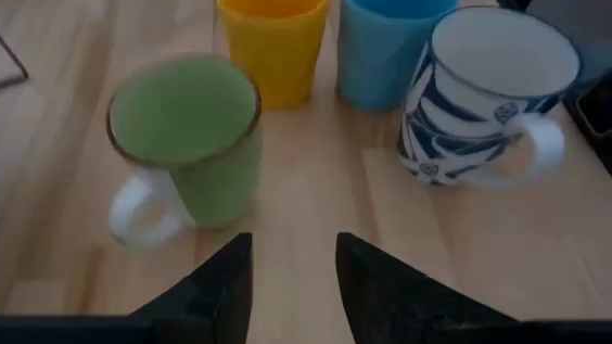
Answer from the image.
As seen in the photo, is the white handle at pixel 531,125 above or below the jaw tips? Above.
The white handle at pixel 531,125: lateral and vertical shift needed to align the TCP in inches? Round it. 5 in right, 1 in up.
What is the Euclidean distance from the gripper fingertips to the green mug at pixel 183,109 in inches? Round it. 6 in.
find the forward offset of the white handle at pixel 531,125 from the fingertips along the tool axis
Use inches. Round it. 4 in.
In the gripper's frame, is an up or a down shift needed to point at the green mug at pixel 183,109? Up.
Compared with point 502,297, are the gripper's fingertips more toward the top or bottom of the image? Top.
